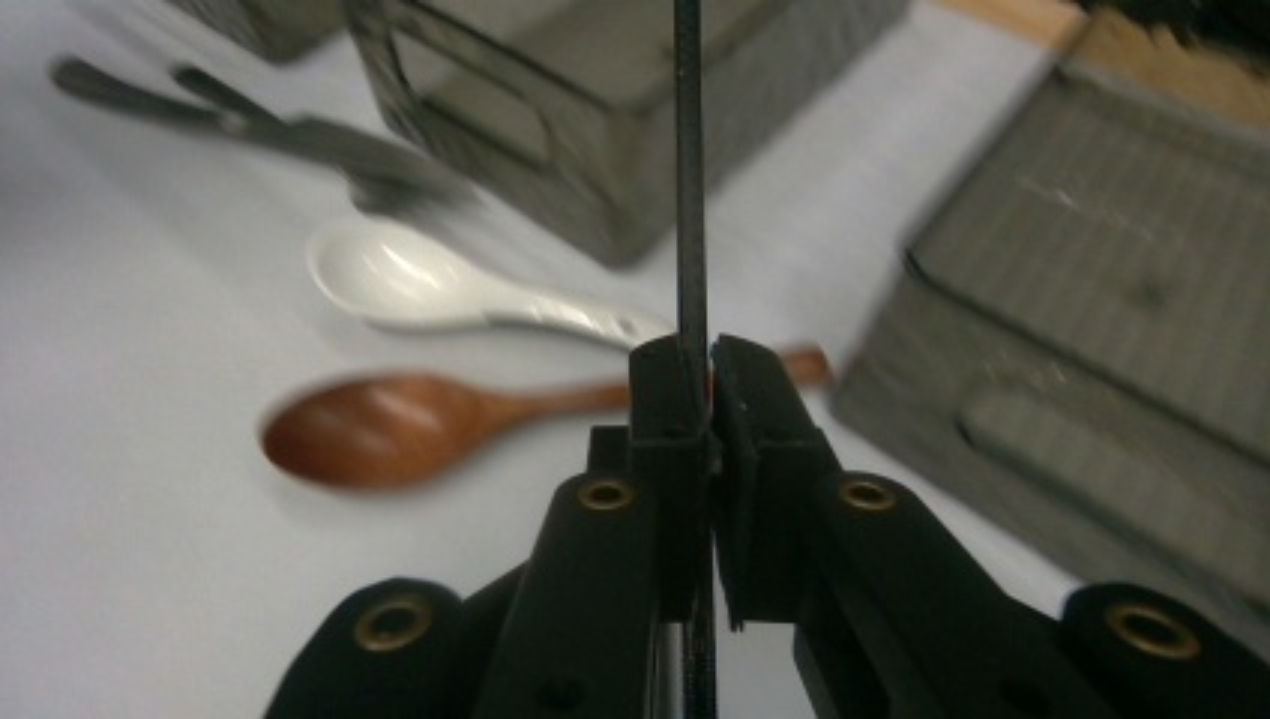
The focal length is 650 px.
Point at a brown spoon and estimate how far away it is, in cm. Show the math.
Position in the image: (372, 432)
Opposite edges: (441, 379), (448, 466)
Span in pixels = sqrt((448 - 441)**2 + (466 - 379)**2) = 87 px
Actual span ~ 2.9 cm
Distance = focal length * actual span / span in pixels = 650 * 2.9 / 87 = 21.7 cm
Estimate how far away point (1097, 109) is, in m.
0.314
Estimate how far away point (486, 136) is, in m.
0.249
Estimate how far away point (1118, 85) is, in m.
0.320
